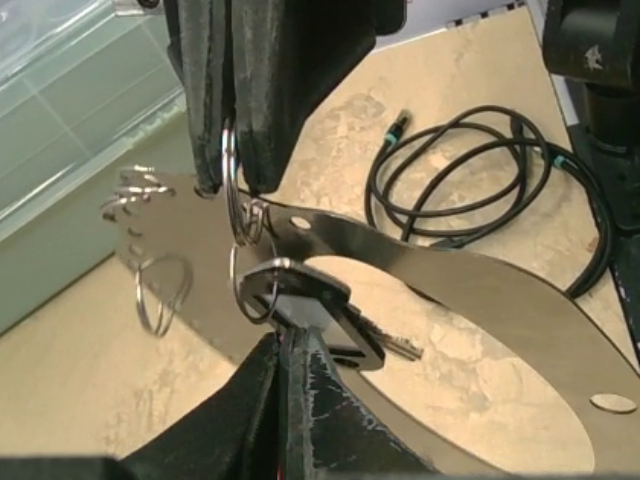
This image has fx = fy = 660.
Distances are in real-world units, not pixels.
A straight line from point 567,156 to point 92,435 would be 457 mm long.
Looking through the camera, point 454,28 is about 720 mm away.
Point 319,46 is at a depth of 138 mm.
